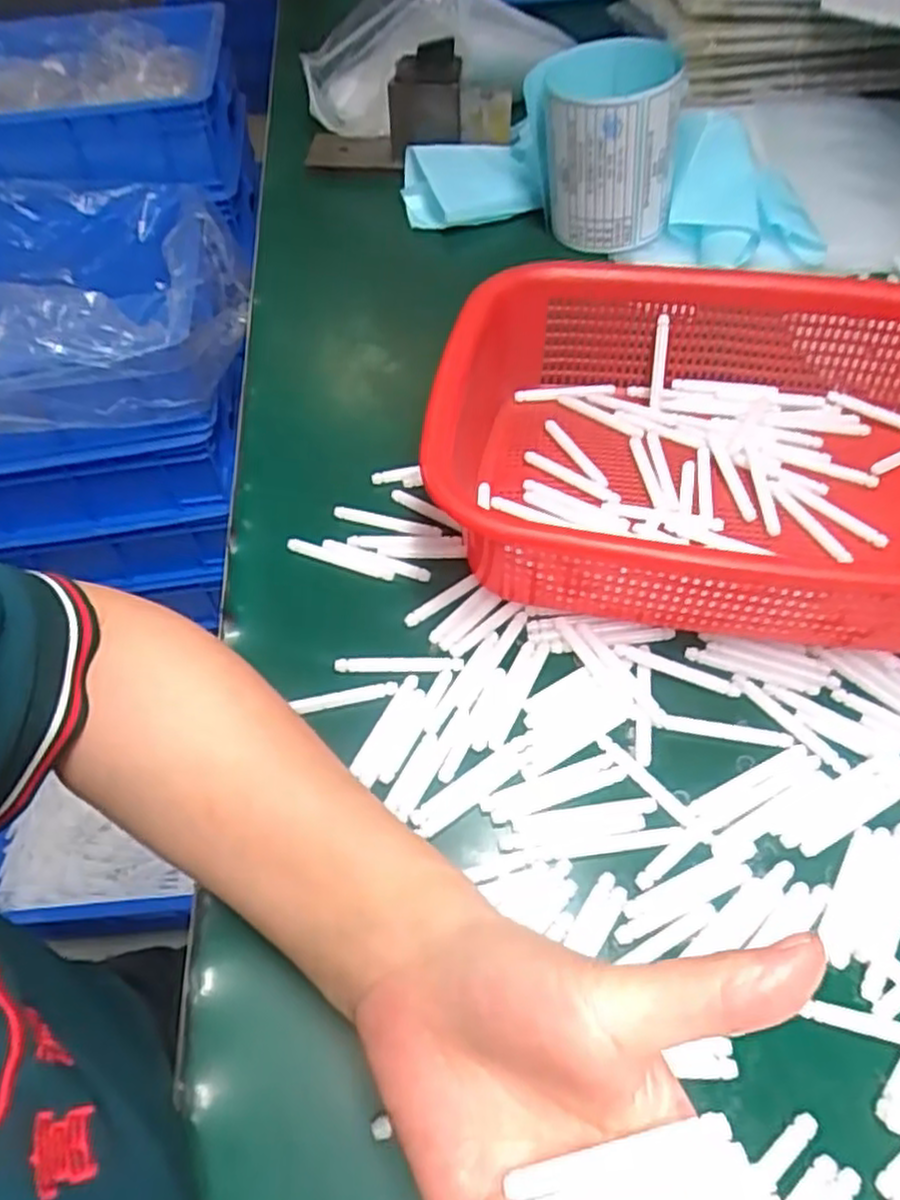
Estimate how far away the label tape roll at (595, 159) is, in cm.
53.5
